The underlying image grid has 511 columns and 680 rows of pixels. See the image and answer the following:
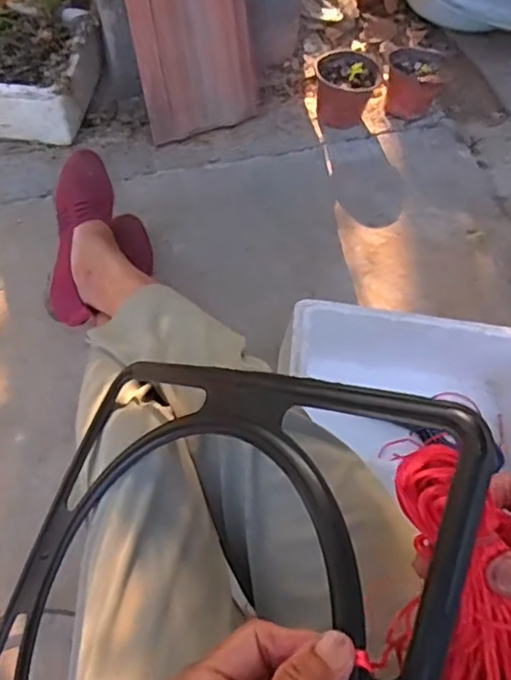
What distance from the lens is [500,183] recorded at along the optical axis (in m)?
1.13

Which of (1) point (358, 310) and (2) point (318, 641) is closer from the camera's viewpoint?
(2) point (318, 641)

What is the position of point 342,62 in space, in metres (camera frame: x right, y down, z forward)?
(0.163, -0.522, 1.141)

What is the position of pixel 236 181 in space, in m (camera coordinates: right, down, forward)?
(-0.033, -0.280, 1.069)

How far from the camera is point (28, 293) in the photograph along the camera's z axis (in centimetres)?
91.0

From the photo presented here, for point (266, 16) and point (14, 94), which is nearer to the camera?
point (14, 94)

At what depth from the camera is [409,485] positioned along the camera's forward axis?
33.0cm

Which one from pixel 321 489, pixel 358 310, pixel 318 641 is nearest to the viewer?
pixel 318 641

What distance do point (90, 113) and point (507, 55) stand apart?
89.7 cm

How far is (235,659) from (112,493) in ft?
0.63

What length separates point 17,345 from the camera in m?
0.87

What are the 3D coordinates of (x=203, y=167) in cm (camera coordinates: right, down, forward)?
(-9.3, -30.9, 108.4)

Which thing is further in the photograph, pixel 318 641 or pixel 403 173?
pixel 403 173

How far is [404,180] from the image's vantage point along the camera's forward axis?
1.11 metres

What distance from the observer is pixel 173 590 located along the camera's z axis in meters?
0.40

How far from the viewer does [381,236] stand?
3.420ft

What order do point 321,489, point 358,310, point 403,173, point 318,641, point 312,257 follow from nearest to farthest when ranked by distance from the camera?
point 318,641, point 321,489, point 358,310, point 312,257, point 403,173

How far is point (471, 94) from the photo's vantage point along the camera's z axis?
125.9cm

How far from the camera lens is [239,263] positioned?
974 millimetres

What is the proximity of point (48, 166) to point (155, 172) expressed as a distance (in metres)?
0.19

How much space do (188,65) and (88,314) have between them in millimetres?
508

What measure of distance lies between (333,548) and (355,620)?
0.03m

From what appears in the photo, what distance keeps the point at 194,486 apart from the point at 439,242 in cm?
73.5
